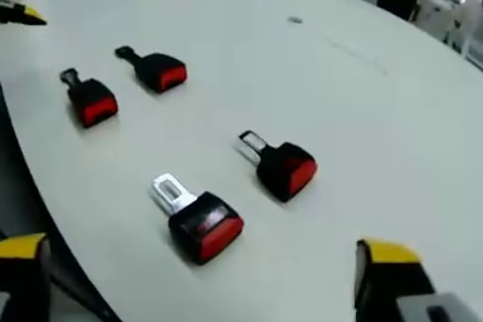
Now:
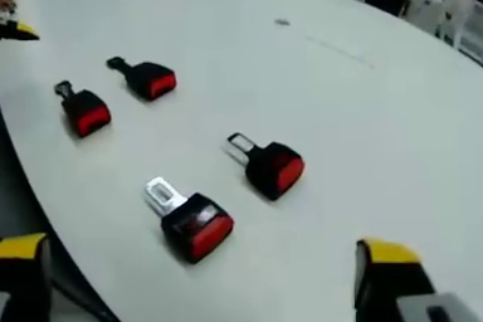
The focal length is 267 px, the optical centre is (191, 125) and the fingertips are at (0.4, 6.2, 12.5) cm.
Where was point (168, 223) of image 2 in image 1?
[175, 222]
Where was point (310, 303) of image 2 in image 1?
[315, 307]
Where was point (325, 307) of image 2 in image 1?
[329, 310]
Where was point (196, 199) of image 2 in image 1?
[206, 198]
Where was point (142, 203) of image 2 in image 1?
[149, 199]
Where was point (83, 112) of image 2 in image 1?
[89, 102]
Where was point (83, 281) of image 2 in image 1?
[84, 277]
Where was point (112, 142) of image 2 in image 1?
[119, 134]
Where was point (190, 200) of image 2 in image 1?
[200, 199]
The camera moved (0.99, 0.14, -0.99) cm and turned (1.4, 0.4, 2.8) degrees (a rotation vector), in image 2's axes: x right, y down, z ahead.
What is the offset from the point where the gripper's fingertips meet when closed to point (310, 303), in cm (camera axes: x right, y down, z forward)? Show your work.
In image 1: (315, 307)
Lens distortion: too large to triangulate
Depth ≈ 16.8 cm
Right of the camera ≈ 9.8 cm
Down from the camera ≈ 14.7 cm
From the fingertips = (right, down, depth) - fingertips = (9.8, 14.7, 16.8) - (0.4, 6.2, 12.5) = (9.4, 8.5, 4.3) cm
Between the fingers? no
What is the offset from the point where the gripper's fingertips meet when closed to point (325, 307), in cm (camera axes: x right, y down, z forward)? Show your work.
In image 1: (329, 310)
Lens distortion: too large to triangulate
Depth ≈ 16.3 cm
Right of the camera ≈ 11.1 cm
Down from the camera ≈ 15.2 cm
From the fingertips = (right, down, depth) - fingertips = (11.1, 15.2, 16.3) - (0.4, 6.2, 12.5) = (10.7, 9.0, 3.8) cm
Between the fingers? no
